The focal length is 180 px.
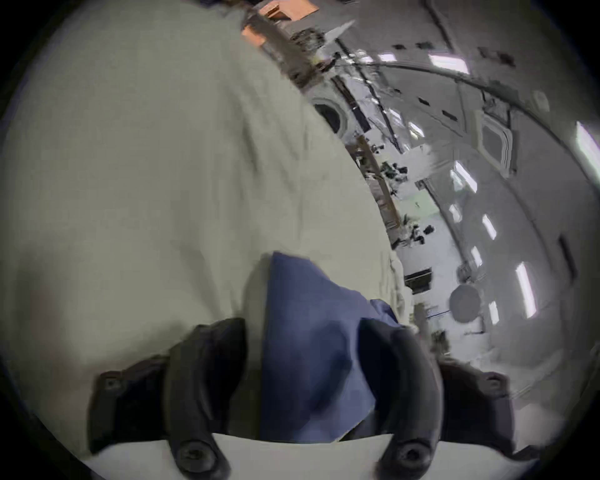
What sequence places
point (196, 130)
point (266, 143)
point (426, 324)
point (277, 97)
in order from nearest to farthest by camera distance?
point (196, 130) < point (266, 143) < point (277, 97) < point (426, 324)

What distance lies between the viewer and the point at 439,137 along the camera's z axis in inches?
189.24

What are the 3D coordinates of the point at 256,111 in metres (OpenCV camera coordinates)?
(-0.057, -0.168, 0.188)

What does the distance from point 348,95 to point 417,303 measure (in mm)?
3767

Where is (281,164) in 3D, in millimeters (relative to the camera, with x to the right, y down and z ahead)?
(-22, -89, 195)

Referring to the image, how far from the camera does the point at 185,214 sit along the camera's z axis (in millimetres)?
85

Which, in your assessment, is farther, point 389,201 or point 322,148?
point 389,201

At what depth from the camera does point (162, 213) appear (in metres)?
0.073

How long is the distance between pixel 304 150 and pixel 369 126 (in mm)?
1431

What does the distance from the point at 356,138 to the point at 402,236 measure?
3.347 m

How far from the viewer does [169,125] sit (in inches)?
3.25

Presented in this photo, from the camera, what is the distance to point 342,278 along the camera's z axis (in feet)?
0.770

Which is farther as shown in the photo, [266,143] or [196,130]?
[266,143]

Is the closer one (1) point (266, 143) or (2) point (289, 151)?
(1) point (266, 143)

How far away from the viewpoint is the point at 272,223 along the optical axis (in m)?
0.147

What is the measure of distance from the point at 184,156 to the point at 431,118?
926.3 centimetres

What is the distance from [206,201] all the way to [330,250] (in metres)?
0.167

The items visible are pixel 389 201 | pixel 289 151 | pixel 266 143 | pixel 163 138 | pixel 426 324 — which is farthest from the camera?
pixel 426 324

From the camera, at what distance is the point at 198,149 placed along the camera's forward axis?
0.335ft

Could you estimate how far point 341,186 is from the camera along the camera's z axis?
1.377 ft

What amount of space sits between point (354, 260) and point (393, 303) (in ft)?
1.212

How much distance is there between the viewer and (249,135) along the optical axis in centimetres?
15.8

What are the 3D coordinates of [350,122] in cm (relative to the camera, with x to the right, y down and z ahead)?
(42.3, -99.9, 126.3)
